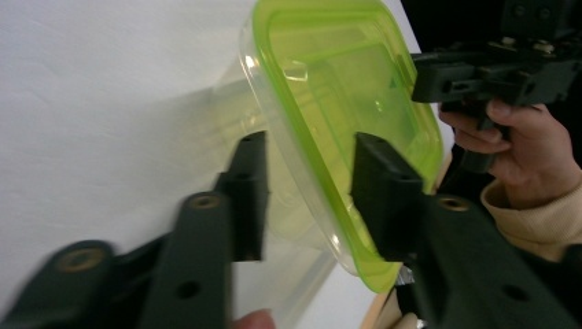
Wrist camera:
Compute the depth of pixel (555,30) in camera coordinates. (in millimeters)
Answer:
Roughly 204mm.
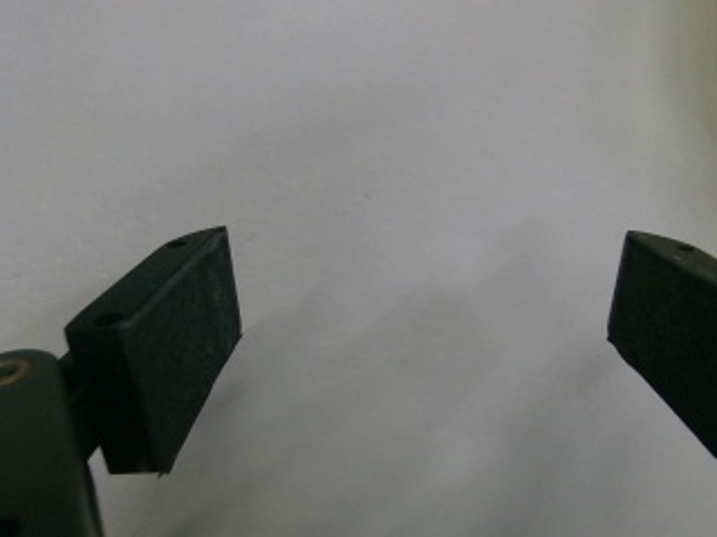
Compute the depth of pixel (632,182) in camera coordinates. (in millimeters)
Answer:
Roughly 148mm.
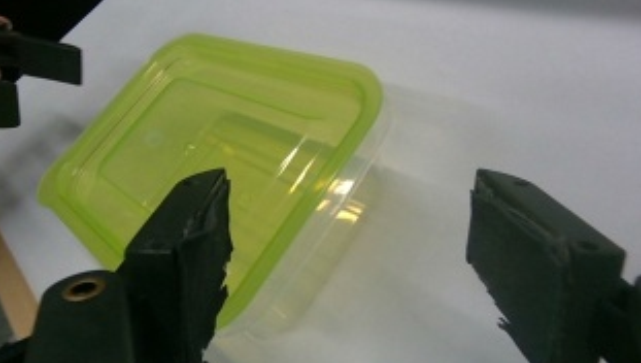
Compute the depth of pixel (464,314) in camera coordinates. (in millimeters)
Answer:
Roughly 154mm.
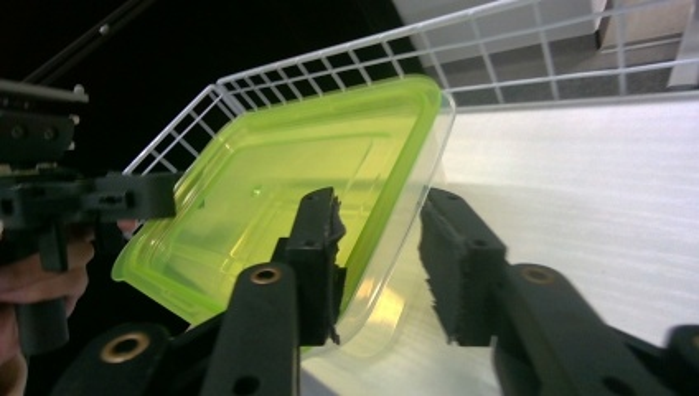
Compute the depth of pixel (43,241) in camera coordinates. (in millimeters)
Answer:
Roughly 178mm.
